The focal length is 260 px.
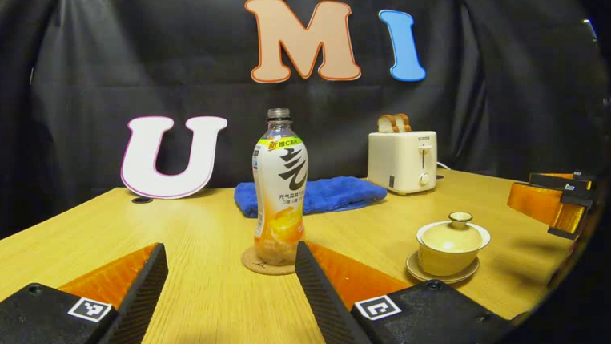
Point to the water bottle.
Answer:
(281, 193)

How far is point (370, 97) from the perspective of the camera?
2.613 ft

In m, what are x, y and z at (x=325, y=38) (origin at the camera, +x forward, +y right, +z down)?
(0.707, 0.089, -0.464)

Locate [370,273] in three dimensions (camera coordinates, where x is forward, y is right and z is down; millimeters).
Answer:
(119, 36, 58)

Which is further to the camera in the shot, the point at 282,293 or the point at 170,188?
the point at 170,188

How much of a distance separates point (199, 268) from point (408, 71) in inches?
36.03

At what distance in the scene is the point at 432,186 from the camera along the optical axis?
1.876 ft

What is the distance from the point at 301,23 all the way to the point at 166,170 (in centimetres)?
65.6

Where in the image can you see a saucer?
(443, 275)

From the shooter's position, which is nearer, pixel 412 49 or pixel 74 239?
pixel 74 239

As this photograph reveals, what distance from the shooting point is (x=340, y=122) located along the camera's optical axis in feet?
2.54

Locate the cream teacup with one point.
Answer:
(452, 240)

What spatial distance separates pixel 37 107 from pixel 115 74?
271 mm

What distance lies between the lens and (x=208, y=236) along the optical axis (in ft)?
1.19

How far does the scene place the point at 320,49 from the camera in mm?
713

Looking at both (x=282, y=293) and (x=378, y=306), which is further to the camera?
(x=282, y=293)

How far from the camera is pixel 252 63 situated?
2.156 feet

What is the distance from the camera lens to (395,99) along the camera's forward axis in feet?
2.73

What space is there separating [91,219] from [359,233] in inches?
18.53

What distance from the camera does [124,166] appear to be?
550mm
